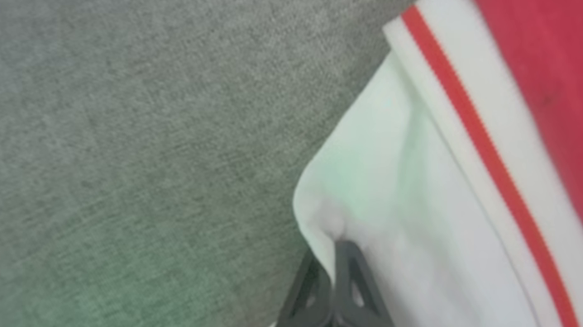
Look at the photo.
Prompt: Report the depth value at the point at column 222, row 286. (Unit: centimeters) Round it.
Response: 11

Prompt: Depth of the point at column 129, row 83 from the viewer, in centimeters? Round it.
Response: 11

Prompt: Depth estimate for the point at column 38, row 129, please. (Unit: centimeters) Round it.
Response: 11

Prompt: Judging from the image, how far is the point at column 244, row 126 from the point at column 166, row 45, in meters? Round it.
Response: 0.03

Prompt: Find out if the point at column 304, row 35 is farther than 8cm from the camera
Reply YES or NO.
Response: YES

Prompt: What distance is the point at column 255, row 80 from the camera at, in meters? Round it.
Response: 0.11

